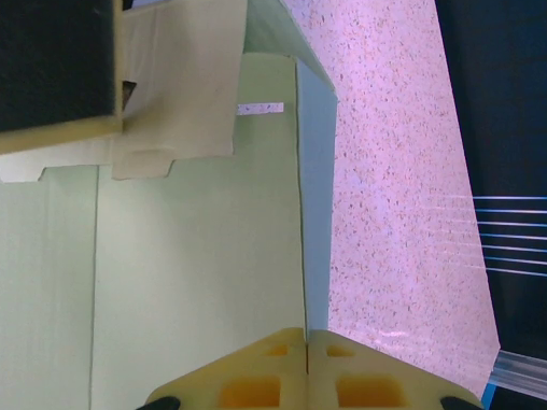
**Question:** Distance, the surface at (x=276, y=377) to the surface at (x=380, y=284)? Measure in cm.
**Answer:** About 27.4 cm apart.

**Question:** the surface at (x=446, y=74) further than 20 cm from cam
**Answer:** Yes.

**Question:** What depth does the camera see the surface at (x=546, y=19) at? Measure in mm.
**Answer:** It's about 360 mm away.

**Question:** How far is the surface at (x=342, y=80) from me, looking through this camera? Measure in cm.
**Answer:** 28.6 cm, roughly.

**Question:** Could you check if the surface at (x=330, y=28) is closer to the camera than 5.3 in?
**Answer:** No.

